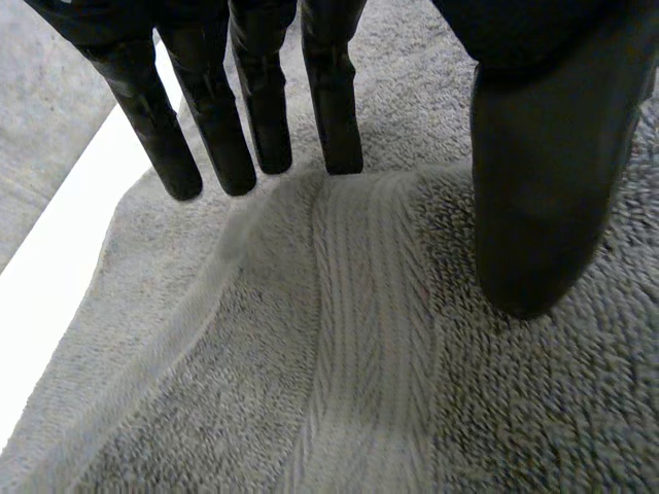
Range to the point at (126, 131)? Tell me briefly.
It's roughly 49.2 cm from the lens.
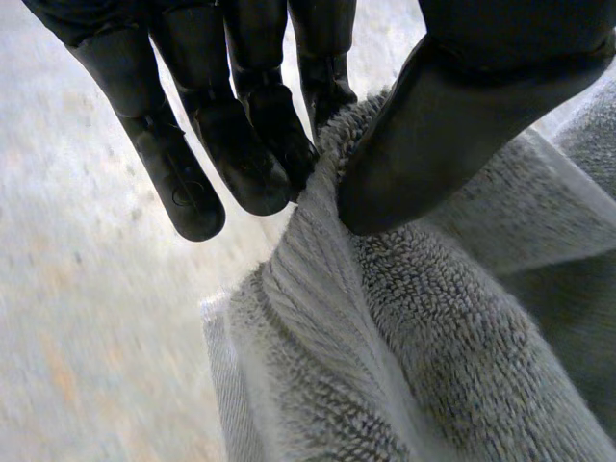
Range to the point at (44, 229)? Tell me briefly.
It's roughly 59.1 cm from the lens.
